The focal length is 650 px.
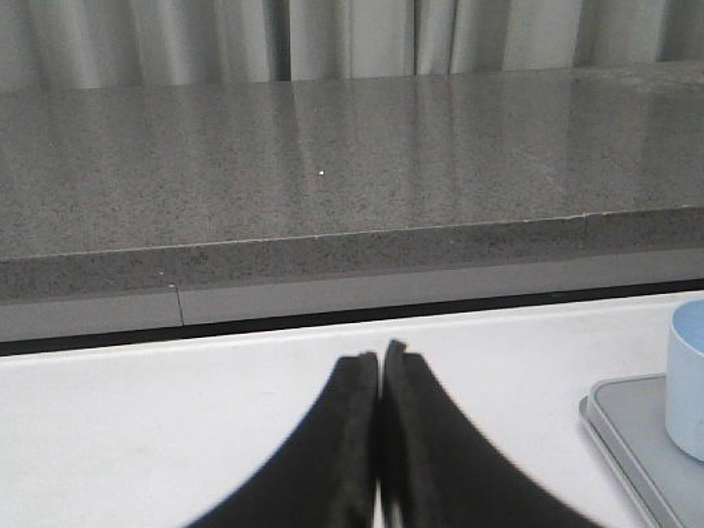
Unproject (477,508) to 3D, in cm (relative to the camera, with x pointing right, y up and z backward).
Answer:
(1.3, -2.6, -6.9)

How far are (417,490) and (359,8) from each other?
1.07m

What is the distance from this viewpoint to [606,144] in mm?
756

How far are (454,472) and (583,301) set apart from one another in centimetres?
60.0

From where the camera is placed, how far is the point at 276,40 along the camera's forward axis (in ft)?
3.55

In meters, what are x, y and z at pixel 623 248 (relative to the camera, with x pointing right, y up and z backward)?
(0.255, 0.015, -0.605)

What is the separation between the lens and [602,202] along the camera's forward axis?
0.60 meters

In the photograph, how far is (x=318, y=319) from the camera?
61.1cm

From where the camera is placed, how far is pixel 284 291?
589mm

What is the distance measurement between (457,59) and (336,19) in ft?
0.71

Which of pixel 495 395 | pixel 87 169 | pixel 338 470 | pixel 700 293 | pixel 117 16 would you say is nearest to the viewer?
pixel 338 470

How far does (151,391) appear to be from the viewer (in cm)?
53.2

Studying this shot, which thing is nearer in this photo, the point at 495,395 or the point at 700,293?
the point at 495,395

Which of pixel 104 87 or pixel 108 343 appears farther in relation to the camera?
pixel 104 87

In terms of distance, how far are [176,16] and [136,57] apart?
0.357ft

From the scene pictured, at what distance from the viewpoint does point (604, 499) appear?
0.42 metres

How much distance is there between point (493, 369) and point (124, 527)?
0.972ft

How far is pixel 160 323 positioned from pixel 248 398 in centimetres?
12.4

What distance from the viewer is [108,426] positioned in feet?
1.64

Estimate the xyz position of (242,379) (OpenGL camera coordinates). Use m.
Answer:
(-0.089, -0.095, -0.542)

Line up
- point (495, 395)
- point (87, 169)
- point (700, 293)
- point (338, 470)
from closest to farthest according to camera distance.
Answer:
point (338, 470)
point (495, 395)
point (700, 293)
point (87, 169)

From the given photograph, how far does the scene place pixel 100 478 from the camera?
0.46 meters

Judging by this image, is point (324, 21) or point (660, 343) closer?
point (660, 343)
